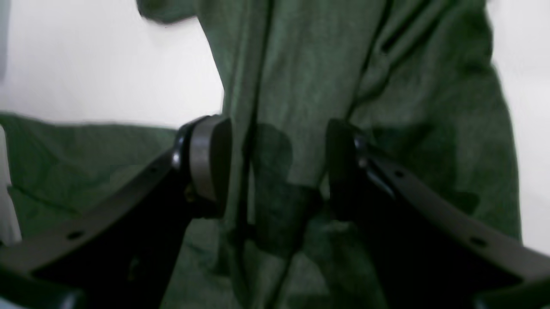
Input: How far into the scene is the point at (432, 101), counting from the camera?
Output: 10.4 cm
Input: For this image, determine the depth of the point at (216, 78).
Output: 16.9 cm
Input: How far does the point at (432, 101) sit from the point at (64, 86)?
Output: 33.5 cm
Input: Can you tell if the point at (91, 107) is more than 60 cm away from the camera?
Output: nope
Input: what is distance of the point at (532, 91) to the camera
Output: 10.2 cm
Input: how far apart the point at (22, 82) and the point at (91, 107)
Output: 14.8 cm
